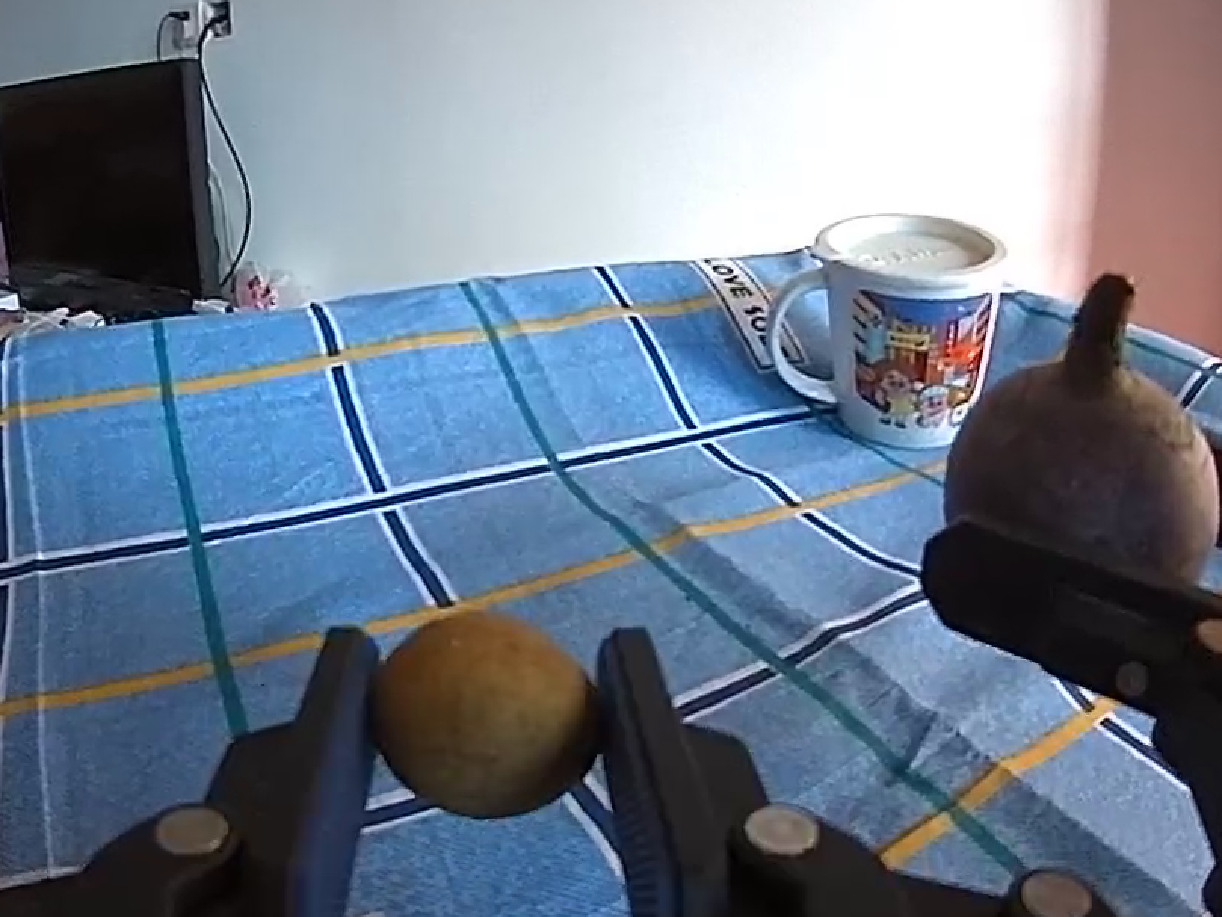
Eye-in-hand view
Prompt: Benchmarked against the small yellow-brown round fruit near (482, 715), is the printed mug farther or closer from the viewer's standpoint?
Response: farther

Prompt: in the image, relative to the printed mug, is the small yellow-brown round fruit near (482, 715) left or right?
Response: left

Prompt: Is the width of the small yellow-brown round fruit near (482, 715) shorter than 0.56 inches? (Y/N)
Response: N

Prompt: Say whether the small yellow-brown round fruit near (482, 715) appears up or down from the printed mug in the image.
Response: down

